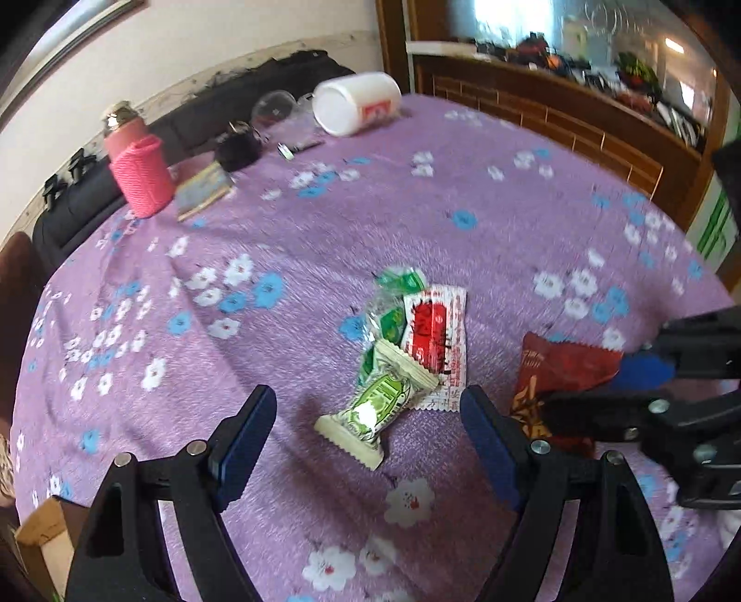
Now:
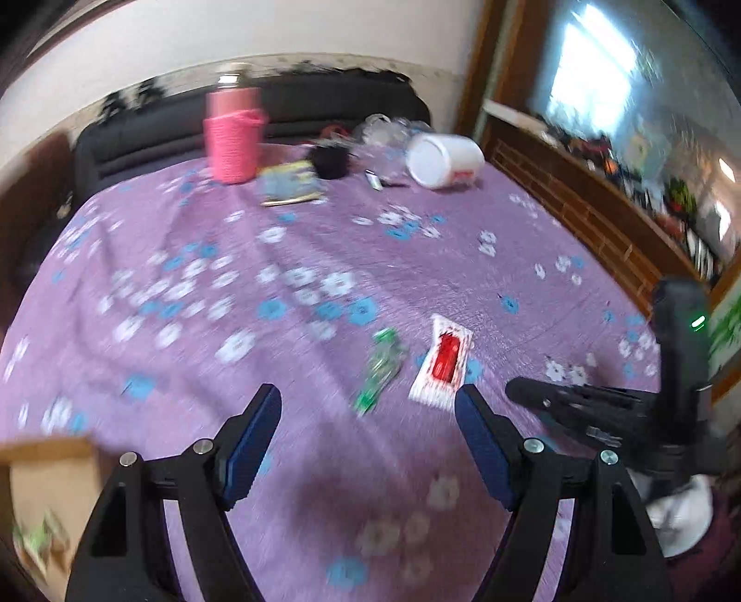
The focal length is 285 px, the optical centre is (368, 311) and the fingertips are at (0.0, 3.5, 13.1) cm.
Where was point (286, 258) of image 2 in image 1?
[188, 265]
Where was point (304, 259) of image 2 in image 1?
[205, 258]
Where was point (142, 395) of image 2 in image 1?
[93, 447]
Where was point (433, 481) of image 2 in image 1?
[391, 489]
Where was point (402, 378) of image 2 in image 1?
[321, 357]
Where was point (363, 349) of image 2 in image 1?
[270, 335]
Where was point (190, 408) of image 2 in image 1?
[127, 447]
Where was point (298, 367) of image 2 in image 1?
[209, 377]
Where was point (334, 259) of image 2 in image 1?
[237, 245]
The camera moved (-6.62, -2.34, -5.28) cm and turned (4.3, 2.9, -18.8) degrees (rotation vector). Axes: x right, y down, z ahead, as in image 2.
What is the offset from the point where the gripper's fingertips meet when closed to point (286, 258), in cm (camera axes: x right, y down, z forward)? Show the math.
In image 1: (188, 265)
Lens distortion: too large to triangulate
Depth ≈ 25.7 cm
Right of the camera ≈ -7.7 cm
Down from the camera ≈ -4.9 cm
From the fingertips = (right, down, depth) - fingertips = (-7.7, -4.9, 25.7) - (0.0, 3.5, 13.1) = (-7.7, -8.4, 12.6) cm
Between the fingers? no
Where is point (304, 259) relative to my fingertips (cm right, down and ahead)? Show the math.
In image 1: (205, 258)
Lens distortion: too large to triangulate
Depth ≈ 25.7 cm
Right of the camera ≈ -6.0 cm
Down from the camera ≈ -4.8 cm
From the fingertips = (right, down, depth) - fingertips = (-6.0, -4.8, 25.7) - (0.0, 3.5, 13.1) = (-6.0, -8.3, 12.6) cm
Between the fingers? no
